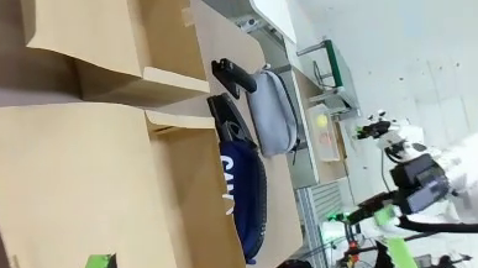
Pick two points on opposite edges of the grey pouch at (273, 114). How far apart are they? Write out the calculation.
Physical size ~ 22.2 cm
Opposite edges: (262, 71), (284, 153)
Apparent size = sqrt((284 - 262)**2 + (153 - 71)**2) = 85 px
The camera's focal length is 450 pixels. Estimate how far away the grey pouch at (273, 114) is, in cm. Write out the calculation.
Distance = focal length * physical size / apparent size = 450 * 22.2 / 85 = 117.5 cm
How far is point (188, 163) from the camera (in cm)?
65.8
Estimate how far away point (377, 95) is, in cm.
345.0
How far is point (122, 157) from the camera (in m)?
0.411
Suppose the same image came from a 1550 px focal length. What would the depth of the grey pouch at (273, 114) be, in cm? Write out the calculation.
Distance = focal length * physical size / apparent size = 1550 * 22.2 / 85 = 404.8 cm
